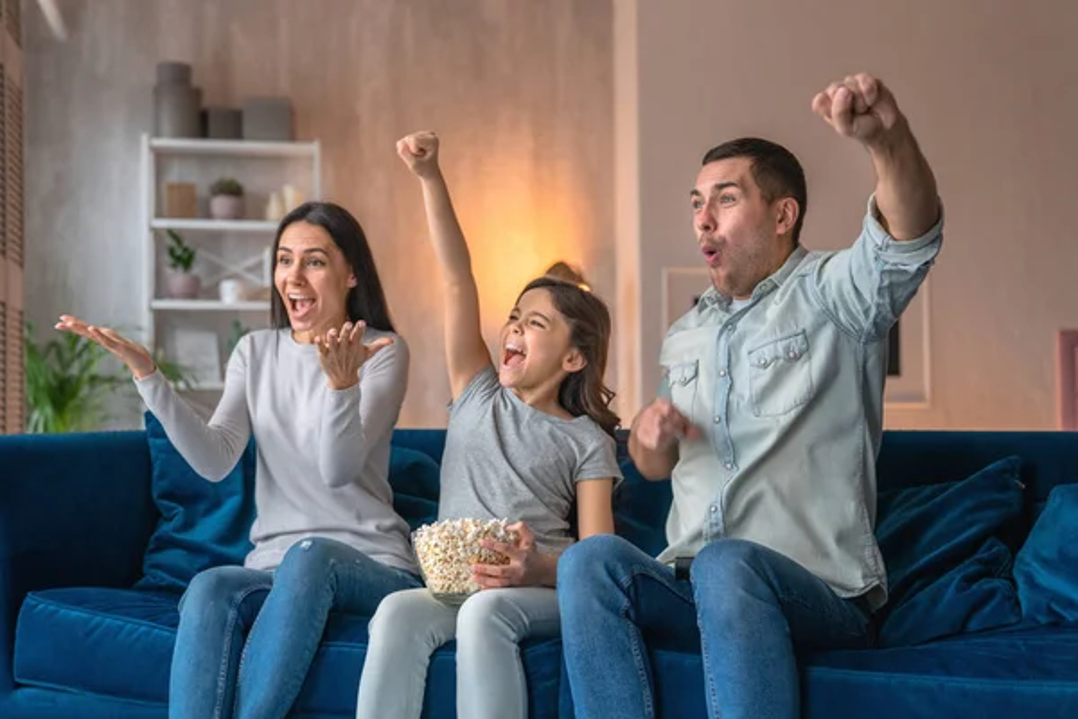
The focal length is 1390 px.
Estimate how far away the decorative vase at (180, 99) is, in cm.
572.7
